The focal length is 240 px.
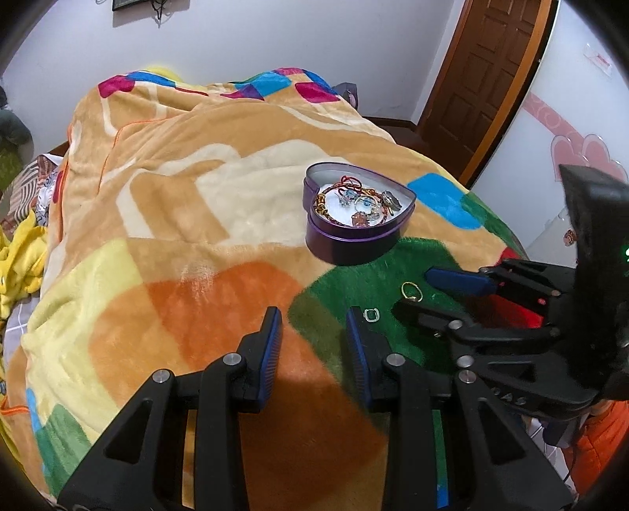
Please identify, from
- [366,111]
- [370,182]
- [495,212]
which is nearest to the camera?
[370,182]

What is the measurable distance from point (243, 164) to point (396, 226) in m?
0.17

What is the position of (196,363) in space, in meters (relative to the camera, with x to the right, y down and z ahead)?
(-0.053, 0.049, 0.091)

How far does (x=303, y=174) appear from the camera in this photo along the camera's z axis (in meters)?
0.25

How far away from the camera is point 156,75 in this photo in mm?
421

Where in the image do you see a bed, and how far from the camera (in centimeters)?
(197, 197), 19.4 centimeters

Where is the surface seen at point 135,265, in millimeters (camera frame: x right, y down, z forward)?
(-108, 7, 116)

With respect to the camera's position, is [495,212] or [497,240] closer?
[497,240]

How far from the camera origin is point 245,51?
0.94 metres

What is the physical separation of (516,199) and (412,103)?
145.5cm

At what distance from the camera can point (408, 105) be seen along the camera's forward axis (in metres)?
1.76

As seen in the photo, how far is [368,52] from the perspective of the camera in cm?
120.4

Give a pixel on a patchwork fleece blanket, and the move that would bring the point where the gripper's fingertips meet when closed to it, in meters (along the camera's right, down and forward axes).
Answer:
[220,299], offset (-0.058, -0.006, 0.010)

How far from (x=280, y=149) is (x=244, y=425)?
10.34 inches

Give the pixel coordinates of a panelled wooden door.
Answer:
(488, 67)

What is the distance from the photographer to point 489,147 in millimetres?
848

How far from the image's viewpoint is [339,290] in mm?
165

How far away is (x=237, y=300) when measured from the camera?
0.14 m

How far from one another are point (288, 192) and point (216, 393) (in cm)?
19.6

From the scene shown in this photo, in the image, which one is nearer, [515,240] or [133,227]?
[133,227]
